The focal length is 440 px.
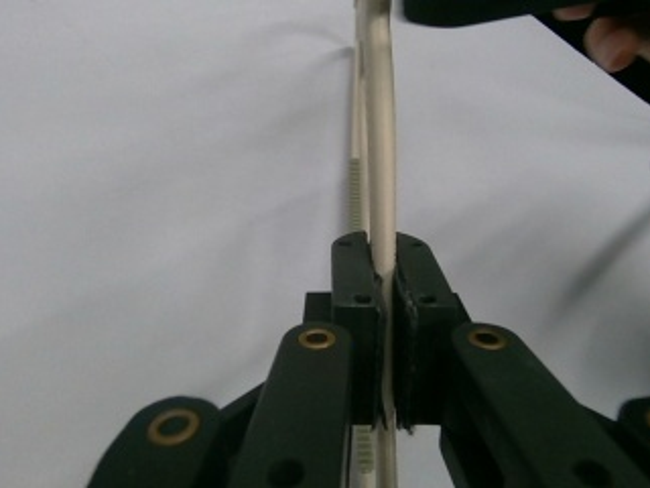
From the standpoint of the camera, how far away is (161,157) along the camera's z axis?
212 mm

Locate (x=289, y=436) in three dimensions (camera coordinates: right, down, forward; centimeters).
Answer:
(-0.4, 2.3, 5.2)

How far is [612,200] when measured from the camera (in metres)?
0.30

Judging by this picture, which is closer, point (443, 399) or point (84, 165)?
point (443, 399)

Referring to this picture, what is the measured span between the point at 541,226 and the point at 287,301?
0.17 metres

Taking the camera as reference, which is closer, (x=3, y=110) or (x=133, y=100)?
(x=3, y=110)

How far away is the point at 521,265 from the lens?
9.53 inches

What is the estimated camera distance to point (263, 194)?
0.22 metres

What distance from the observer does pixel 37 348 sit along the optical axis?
0.494 feet

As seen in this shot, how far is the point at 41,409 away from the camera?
141mm

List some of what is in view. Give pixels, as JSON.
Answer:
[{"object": "cream hanger", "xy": [378, 123]}]

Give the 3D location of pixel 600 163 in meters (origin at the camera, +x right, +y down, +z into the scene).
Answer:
(0.208, -0.061, 0.327)

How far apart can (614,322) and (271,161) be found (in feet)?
0.68

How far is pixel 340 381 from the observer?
6.1cm

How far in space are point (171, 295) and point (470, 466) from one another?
0.14 metres

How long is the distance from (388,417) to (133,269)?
0.422ft

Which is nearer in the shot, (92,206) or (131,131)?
(92,206)

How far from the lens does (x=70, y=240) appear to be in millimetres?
175
